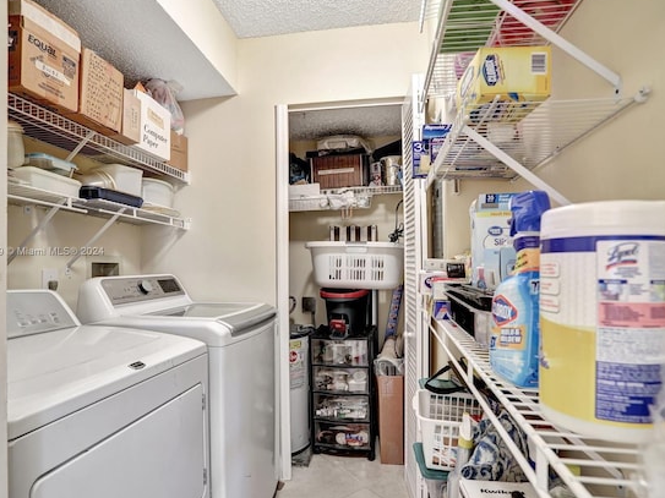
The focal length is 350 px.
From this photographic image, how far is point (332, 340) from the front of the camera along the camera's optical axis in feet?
7.88

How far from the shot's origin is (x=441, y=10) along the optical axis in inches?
30.8

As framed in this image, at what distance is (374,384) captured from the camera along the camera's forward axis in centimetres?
248

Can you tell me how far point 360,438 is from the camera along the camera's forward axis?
2358 millimetres

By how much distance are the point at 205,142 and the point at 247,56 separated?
61 centimetres

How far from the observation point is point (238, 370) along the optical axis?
1500 millimetres

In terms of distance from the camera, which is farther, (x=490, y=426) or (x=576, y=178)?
(x=490, y=426)

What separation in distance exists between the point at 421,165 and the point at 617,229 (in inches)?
40.0

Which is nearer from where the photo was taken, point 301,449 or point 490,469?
point 490,469

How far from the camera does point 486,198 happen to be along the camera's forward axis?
2.96ft

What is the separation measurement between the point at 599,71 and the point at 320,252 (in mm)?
1842

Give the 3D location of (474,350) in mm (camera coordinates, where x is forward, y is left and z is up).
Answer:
(783, -325, -232)

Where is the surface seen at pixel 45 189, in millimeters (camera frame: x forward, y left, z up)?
(1348, 1092, 229)

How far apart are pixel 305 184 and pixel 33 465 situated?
2.08 metres

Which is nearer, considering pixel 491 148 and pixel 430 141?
pixel 491 148

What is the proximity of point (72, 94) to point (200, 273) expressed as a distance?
1.19 m

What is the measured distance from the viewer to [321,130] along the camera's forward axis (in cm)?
271

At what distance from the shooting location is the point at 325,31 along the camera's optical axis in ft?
7.09

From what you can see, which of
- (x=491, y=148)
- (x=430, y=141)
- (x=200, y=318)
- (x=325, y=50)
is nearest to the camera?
(x=491, y=148)

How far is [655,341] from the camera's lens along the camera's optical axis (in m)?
0.33

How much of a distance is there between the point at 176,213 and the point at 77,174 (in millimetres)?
540

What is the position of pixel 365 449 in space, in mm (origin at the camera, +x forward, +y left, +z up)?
(2343, -227, -1367)

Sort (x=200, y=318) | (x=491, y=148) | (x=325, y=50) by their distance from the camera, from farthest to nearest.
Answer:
(x=325, y=50)
(x=200, y=318)
(x=491, y=148)
